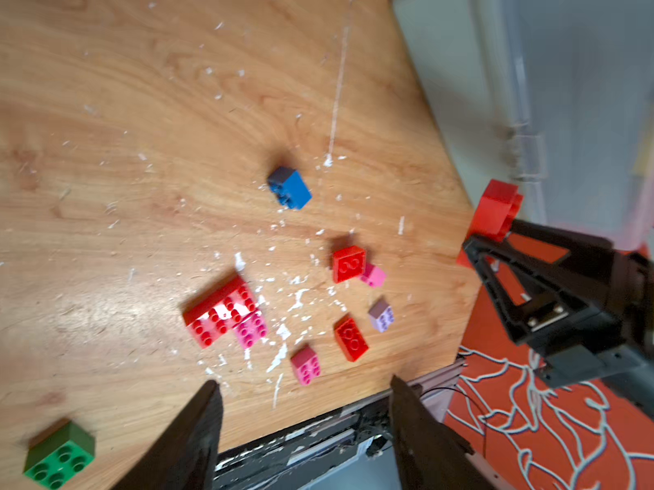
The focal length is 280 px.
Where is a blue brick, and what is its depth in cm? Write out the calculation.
Location: (285, 181)
Endpoints: (276, 169), (302, 207)
Span in pixels = sqrt((302 - 276)**2 + (207 - 169)**2) = 46 px
Physical span ~ 4.3 cm
Depth = focal length * physical span / span in pixels = 280 * 4.3 / 46 = 26.2 cm
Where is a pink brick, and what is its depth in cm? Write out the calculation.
Location: (306, 368)
Endpoints: (296, 353), (314, 377)
Span in pixels = sqrt((314 - 296)**2 + (377 - 353)**2) = 30 px
Physical span ~ 3.8 cm
Depth = focal length * physical span / span in pixels = 280 * 3.8 / 30 = 35.5 cm
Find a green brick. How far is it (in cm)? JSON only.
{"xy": [64, 453], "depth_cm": 21.0}
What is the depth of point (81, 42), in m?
0.171
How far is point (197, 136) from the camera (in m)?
0.223
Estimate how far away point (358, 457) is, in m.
0.537
